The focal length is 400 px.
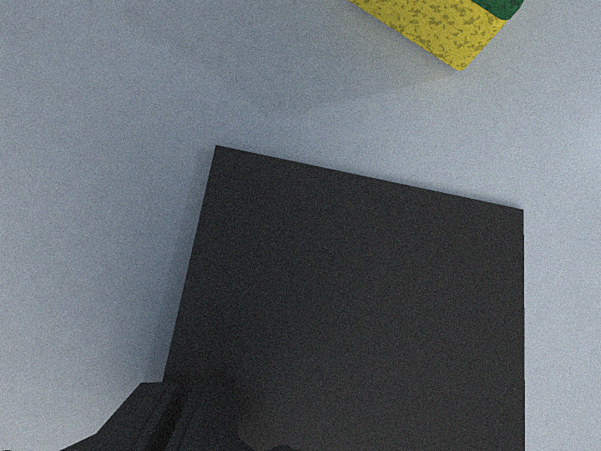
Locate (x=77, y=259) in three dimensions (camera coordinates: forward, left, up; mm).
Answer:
(116, 64, -10)

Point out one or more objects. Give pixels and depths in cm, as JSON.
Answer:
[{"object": "tile", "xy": [354, 311], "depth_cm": 12.3}]

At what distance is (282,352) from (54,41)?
0.405ft

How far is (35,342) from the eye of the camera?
109 mm

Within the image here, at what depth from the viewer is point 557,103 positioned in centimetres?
16.1

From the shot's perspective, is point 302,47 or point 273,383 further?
point 302,47

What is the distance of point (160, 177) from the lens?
0.126 m

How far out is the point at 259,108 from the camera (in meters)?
0.138

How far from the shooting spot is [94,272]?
11.6 centimetres

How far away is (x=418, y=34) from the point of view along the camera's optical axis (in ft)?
0.490

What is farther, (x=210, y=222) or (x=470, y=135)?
(x=470, y=135)

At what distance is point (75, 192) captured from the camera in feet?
0.395

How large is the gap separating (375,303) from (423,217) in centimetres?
3.4

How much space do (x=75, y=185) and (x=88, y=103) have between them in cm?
2.8

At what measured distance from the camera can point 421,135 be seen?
0.479 feet

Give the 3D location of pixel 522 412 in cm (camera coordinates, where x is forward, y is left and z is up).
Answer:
(12.4, -6.9, -5.8)

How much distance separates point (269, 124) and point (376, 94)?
4.2 centimetres
